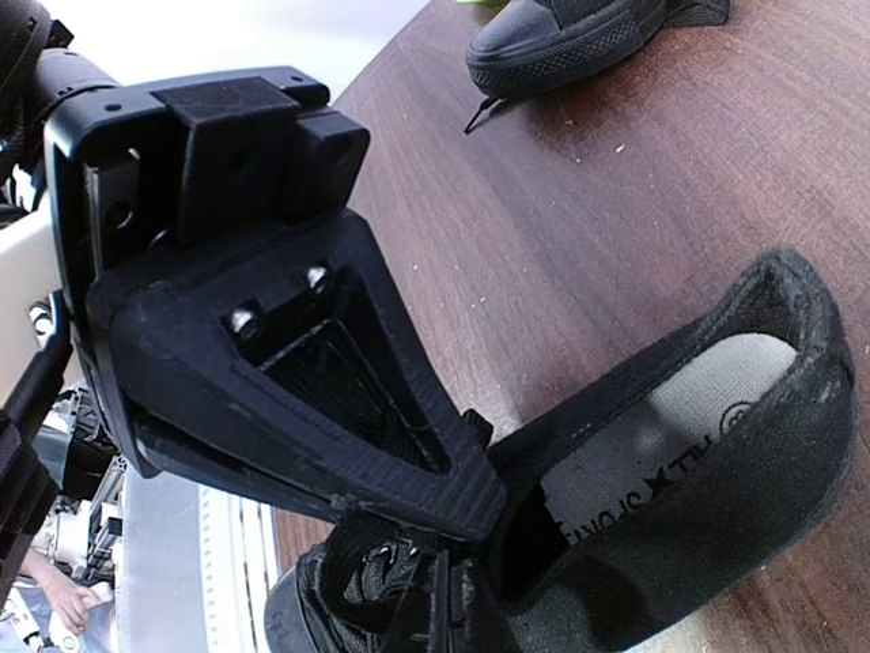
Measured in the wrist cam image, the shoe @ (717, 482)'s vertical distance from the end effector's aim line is 3 cm up.
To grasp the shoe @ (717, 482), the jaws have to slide right.
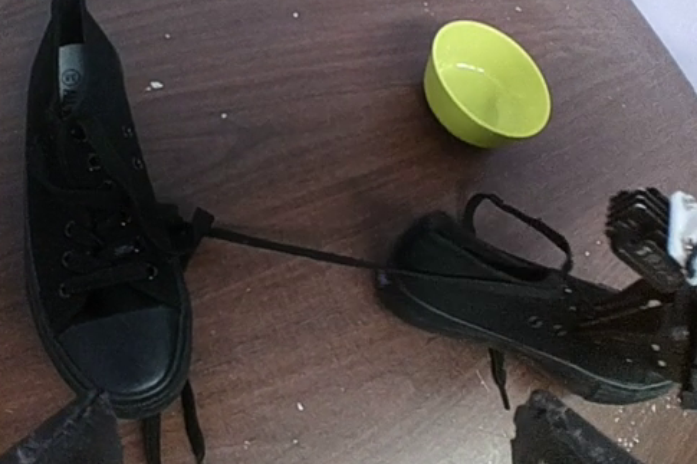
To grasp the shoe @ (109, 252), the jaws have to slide left.
